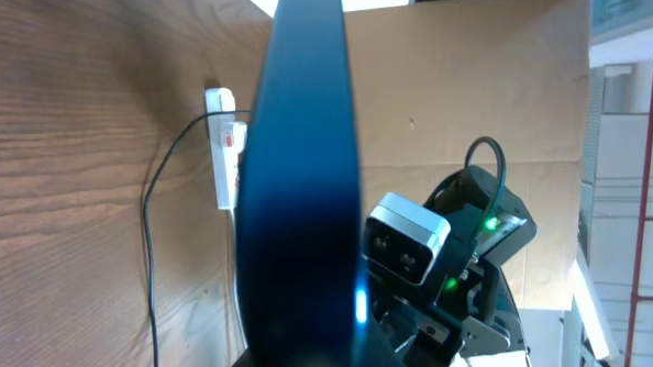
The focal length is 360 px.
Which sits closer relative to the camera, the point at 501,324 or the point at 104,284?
the point at 501,324

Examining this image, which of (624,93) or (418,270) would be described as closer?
(418,270)

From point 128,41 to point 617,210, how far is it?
11.546 ft

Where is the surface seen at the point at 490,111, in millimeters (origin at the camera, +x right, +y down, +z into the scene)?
(409, -180, 887)

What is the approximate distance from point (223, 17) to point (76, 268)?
50.7 centimetres

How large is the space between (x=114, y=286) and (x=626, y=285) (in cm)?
375.5

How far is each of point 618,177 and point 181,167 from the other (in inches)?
132.05

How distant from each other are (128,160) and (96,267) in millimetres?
119

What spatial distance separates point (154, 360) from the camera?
43.9cm

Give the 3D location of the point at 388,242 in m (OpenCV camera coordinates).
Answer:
(0.034, 0.032, 0.198)

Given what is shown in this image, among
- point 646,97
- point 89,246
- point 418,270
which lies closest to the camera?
point 418,270

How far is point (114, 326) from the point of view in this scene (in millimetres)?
376

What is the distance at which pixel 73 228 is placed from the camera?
32.6cm

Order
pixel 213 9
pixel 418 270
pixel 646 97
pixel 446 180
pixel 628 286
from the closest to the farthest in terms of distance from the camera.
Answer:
pixel 418 270 < pixel 446 180 < pixel 213 9 < pixel 646 97 < pixel 628 286

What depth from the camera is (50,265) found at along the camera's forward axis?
0.30 metres

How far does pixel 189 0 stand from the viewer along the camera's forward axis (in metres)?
0.53

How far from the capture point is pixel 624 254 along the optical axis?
2.87m

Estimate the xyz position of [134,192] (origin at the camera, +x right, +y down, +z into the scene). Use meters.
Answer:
(-0.221, 0.011, 0.408)

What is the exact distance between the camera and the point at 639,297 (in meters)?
2.90

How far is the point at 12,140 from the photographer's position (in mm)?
273

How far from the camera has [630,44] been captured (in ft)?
6.94

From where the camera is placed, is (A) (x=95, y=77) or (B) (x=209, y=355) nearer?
(A) (x=95, y=77)

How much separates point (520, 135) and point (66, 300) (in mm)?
940
